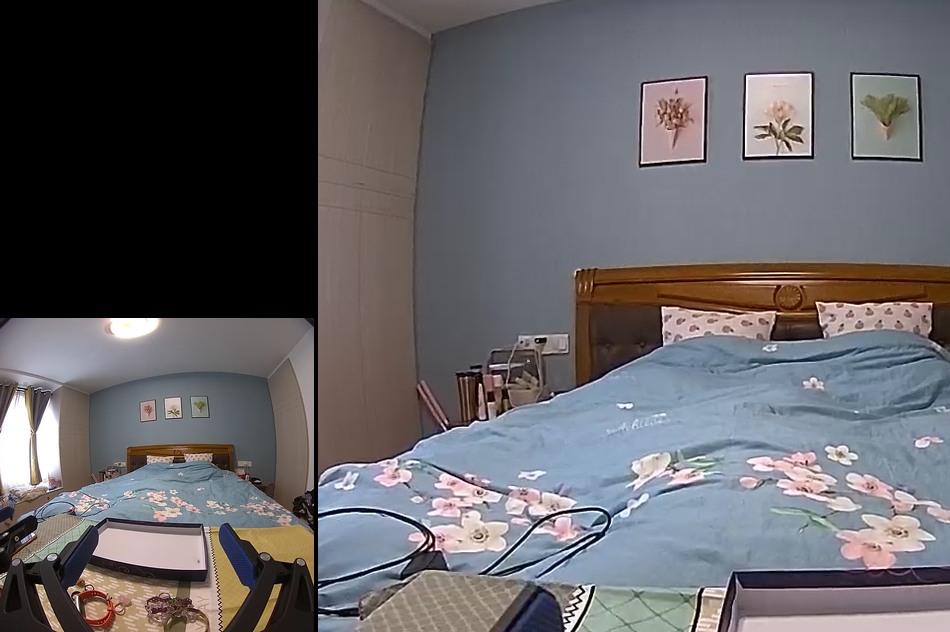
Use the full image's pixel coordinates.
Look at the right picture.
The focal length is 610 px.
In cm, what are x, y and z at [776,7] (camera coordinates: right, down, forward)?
(54.0, -142.2, 246.5)

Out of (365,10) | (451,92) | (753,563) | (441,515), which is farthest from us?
(451,92)

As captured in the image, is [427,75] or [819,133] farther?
[427,75]

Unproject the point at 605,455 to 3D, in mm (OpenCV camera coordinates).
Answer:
(-59, 262, 1150)

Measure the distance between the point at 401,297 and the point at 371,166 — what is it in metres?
0.666

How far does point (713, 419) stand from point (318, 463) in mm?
1899

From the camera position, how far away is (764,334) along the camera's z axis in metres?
2.273

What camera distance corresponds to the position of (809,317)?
2301 mm

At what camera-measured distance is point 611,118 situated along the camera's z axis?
268.4cm

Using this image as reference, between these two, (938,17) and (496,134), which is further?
(496,134)

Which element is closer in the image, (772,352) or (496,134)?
(772,352)

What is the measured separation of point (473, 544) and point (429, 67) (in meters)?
2.910

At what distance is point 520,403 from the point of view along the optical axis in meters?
2.610

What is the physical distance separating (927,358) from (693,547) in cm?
156.9

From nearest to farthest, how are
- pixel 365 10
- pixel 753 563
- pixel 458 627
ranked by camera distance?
pixel 458 627
pixel 753 563
pixel 365 10

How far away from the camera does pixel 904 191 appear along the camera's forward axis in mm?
2308

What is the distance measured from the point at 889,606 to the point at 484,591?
316 millimetres

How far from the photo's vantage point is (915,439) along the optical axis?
3.914ft

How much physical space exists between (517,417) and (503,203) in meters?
1.548

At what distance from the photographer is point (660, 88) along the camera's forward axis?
2616mm

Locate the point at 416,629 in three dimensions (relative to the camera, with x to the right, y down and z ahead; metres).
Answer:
(-0.176, 0.216, 0.388)

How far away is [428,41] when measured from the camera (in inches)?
116.52

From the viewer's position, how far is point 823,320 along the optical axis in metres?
2.237
